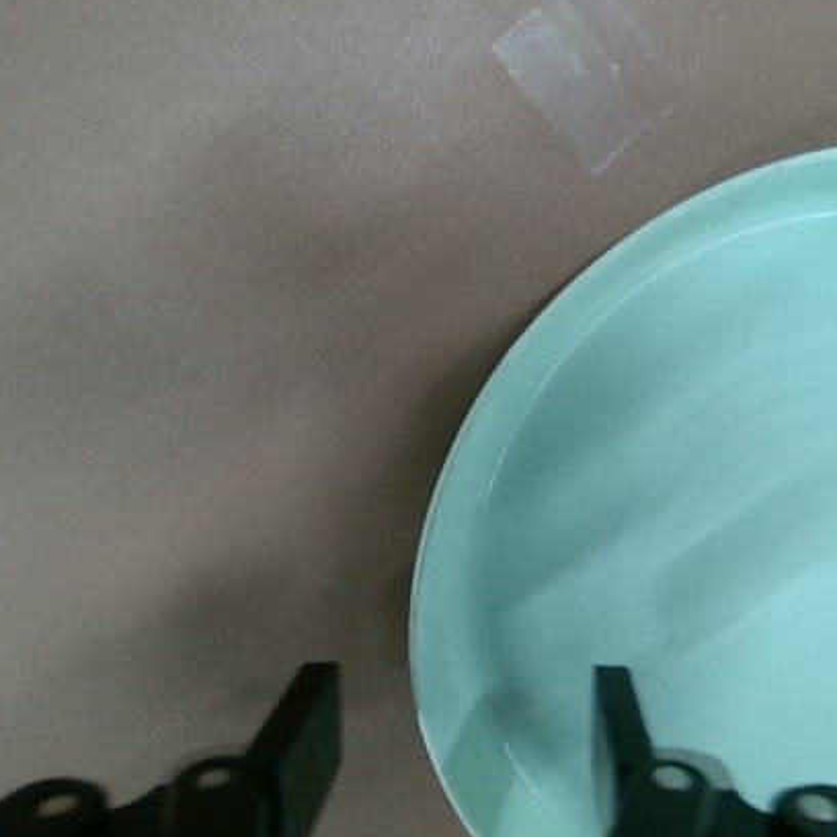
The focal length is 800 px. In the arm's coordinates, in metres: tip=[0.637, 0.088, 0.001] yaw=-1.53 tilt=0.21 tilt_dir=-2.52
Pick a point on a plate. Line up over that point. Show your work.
Plate: pixel (817, 464)
Where the gripper would land: (465, 707)
Offset right in the image ≈ 0.078 m
Offset up in the image ≈ 0.046 m
Image right, in the arm's axes = (cos(yaw), sin(yaw)) = (cos(-1.53), sin(-1.53)) = (0.041, -0.999)
Image up, in the arm's axes = (-sin(yaw), cos(yaw)) = (0.999, 0.041)
Move = offset right × image right + offset up × image up = 0.078 × (0.041, -0.999) + 0.046 × (0.999, 0.041) = (0.049, -0.076) m
Goal = tip + move = (0.637, 0.088) + (0.049, -0.076) = (0.686, 0.012) m
Distance to move = √(0.049² + (-0.076)²) = 0.090 m
Lined up before moving (within 0.02 m)? 0.090 ≥ 0.02, so no
